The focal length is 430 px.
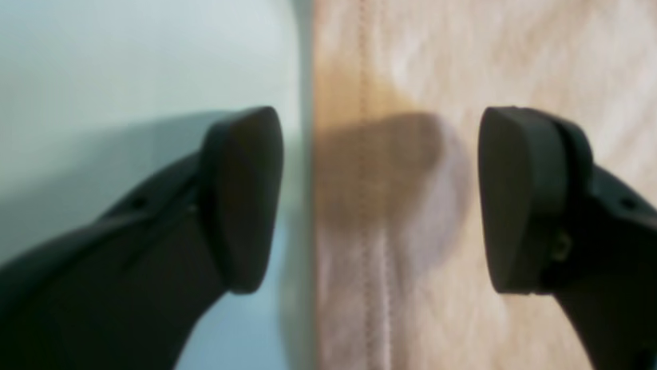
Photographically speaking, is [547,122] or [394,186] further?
[394,186]

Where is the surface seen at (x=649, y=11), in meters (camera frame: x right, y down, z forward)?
(0.106, -0.057, 0.127)

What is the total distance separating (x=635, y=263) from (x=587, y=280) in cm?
1.2

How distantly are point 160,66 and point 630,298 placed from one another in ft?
0.415

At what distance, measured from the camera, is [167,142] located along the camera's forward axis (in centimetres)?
12.8

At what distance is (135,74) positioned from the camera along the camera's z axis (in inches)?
5.07

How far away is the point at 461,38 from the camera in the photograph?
127 mm

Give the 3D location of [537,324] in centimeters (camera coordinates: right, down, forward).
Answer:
(6.3, 4.2, 12.4)

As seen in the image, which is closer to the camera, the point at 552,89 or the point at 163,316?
the point at 163,316

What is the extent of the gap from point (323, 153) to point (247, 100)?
0.087ft

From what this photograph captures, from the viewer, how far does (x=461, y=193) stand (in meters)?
0.126

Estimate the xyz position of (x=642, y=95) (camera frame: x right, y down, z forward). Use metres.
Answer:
(0.101, -0.029, 0.126)

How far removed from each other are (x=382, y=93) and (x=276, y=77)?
0.102 ft

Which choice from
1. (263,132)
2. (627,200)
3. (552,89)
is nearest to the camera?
(627,200)

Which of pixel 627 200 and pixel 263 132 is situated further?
pixel 263 132

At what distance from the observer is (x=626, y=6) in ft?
0.417

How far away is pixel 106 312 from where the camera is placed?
0.069 metres

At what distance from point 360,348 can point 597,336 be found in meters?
0.065

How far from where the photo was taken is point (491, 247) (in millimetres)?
93

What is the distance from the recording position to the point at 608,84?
126 mm

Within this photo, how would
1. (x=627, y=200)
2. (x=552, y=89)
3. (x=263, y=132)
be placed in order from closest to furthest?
1. (x=627, y=200)
2. (x=263, y=132)
3. (x=552, y=89)

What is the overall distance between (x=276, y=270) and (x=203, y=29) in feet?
0.236

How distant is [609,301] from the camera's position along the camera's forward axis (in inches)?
2.77
